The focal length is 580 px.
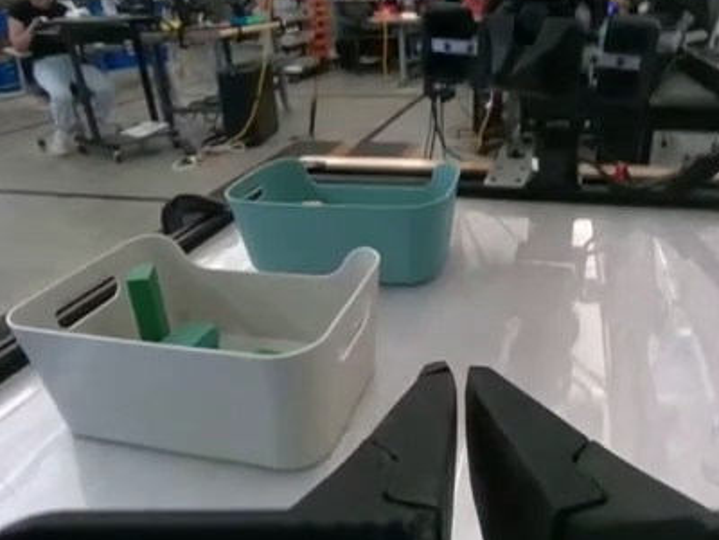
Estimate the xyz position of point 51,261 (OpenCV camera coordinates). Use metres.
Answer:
(-1.568, -0.038, 3.103)

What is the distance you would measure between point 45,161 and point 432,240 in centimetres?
515.8

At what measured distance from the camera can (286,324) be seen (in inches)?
18.07

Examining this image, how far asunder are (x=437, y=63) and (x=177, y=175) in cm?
407.1

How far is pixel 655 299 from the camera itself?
0.50m

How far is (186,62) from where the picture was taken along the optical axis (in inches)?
206.26

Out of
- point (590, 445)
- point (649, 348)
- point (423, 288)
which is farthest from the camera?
point (423, 288)

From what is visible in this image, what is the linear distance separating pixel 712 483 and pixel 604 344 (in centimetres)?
14.5

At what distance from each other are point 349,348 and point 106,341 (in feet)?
0.45

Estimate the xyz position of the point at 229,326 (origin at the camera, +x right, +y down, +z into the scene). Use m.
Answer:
(-0.104, 0.046, 0.478)

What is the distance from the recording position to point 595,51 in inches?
18.03

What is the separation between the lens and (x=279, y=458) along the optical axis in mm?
339

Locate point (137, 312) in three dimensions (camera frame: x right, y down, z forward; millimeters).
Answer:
(-158, 31, 430)

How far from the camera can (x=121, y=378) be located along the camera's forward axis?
1.133ft

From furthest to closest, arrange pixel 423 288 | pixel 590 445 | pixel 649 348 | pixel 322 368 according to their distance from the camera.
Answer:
pixel 423 288 > pixel 649 348 > pixel 322 368 > pixel 590 445

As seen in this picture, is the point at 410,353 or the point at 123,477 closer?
the point at 123,477

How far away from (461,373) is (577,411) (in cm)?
8.8

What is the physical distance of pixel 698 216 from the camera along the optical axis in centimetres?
66.6

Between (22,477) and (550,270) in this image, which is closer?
(22,477)

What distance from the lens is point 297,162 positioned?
0.66 m

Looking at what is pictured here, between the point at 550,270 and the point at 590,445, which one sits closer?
the point at 590,445

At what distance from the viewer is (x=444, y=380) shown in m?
0.10

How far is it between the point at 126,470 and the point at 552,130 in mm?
569
